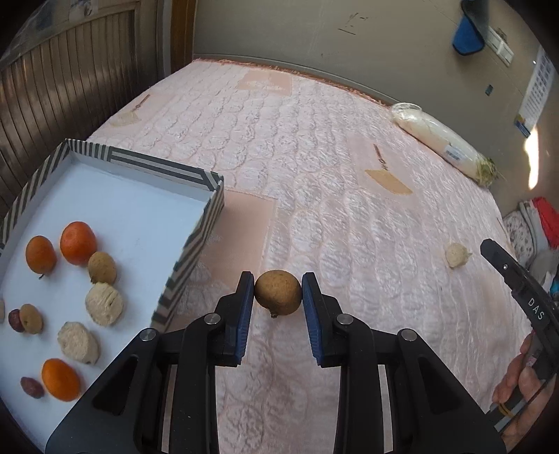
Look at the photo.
Give me the width of the round brown fruit at (278, 292), please.
Roughly 2.8 centimeters.
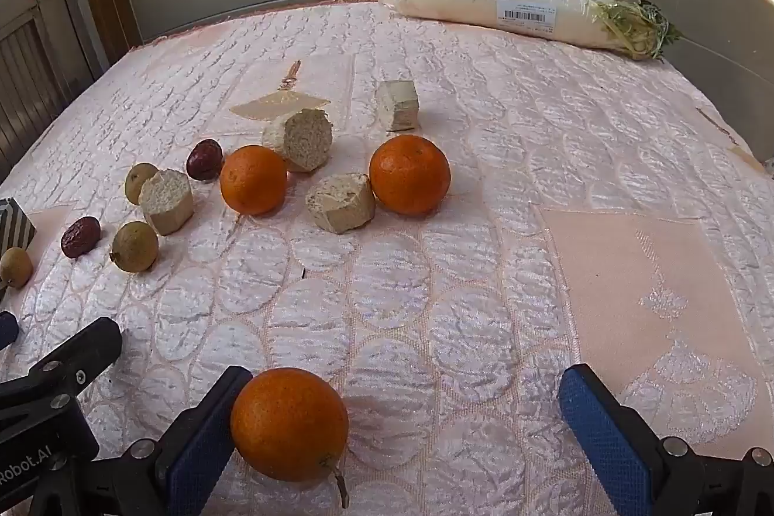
Give me the width of the orange at (410, 174), please.
Roughly 3.3 centimeters.
